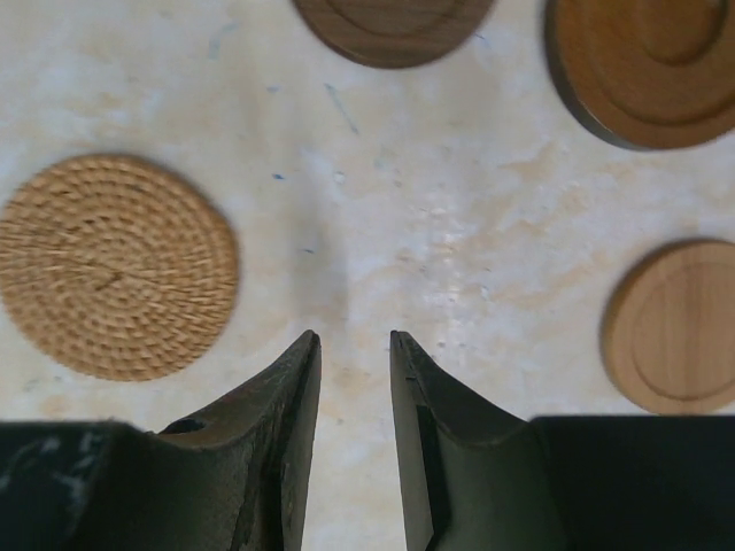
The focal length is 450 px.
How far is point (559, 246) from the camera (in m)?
0.208
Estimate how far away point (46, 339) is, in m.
0.195
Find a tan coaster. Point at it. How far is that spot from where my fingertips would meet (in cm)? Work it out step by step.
Where the fingertips would meet: pixel (356, 340), depth ≈ 14.9 cm
Tan coaster: pixel (118, 261), depth ≈ 19.0 cm
Forward = object depth - fingertip depth = 19.0 - 14.9 = 4.1 cm
Right of the fingertips ≈ -10.2 cm
Down from the fingertips ≈ -2.8 cm
Total distance = √(forward² + right² + down²) = √(4.1² + (-10.2)² + (-2.8)²) = 11.3 cm
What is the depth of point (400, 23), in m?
0.180
